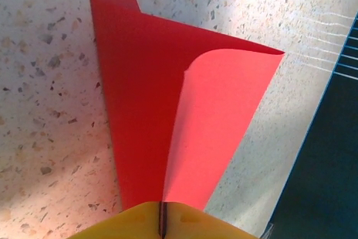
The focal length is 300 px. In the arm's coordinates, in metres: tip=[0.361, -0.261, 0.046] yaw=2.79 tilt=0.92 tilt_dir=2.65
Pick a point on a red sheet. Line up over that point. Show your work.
Red sheet: pixel (167, 93)
Going straight down, the gripper lands at: (88, 168)
Offset right in the image ≈ 0.007 m
Offset up in the image ≈ 0.041 m
Image right, in the arm's axes = (cos(yaw), sin(yaw)) = (cos(2.79), sin(2.79)) = (-0.939, 0.344)
Image up, in the arm's axes = (-sin(yaw), cos(yaw)) = (-0.344, -0.939)
Move = offset right × image right + offset up × image up = 0.007 × (-0.939, 0.344) + 0.041 × (-0.344, -0.939) = (-0.021, -0.036) m
Goal = tip + move = (0.361, -0.261) + (-0.021, -0.036) = (0.340, -0.297) m
Distance to move = √((-0.021)² + (-0.036)²) = 0.042 m
Lined up before the move (within 0.02 m)? 0.042 ≥ 0.02, so no
